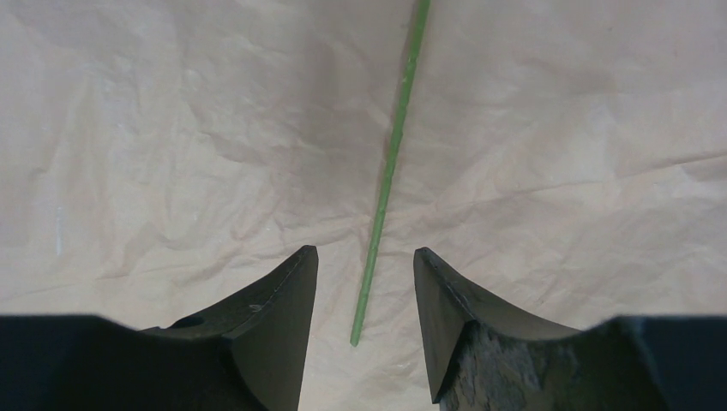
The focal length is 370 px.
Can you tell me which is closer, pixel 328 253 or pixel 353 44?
pixel 353 44

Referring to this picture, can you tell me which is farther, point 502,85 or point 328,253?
point 328,253

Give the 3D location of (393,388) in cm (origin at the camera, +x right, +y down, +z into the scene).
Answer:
(1.6, 11.1, 23.0)

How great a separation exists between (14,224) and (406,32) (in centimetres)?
24.6

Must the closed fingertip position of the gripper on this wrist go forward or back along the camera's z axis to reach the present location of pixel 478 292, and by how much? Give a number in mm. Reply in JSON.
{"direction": "back", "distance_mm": 53}

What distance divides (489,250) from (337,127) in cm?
10.4

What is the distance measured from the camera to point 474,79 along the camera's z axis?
0.577 feet

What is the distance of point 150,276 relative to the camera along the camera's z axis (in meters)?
0.217

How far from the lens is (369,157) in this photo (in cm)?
19.0

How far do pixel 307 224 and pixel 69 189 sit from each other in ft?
0.425

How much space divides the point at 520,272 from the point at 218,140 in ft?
0.573

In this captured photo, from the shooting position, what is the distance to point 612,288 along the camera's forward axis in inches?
7.70

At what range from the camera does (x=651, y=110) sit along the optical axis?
0.176 metres

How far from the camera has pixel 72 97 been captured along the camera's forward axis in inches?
7.27

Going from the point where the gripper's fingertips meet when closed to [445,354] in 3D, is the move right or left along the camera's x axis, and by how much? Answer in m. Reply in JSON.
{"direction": "right", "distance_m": 0.021}

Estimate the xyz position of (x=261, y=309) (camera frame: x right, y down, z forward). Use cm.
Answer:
(-2.4, 2.3, 8.4)

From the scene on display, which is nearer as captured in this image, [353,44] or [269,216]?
[353,44]

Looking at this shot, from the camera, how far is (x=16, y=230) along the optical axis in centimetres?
21.5

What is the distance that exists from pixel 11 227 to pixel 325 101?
20.1cm

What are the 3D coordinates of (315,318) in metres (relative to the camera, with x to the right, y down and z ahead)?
(-0.031, 0.065, 0.222)

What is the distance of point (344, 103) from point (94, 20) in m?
0.126

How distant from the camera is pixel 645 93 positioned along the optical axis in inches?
6.85

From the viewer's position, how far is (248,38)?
0.173 m

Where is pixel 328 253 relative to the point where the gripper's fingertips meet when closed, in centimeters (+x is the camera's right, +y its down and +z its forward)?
(-2.1, 0.6, 5.8)

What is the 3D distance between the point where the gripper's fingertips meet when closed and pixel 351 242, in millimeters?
56
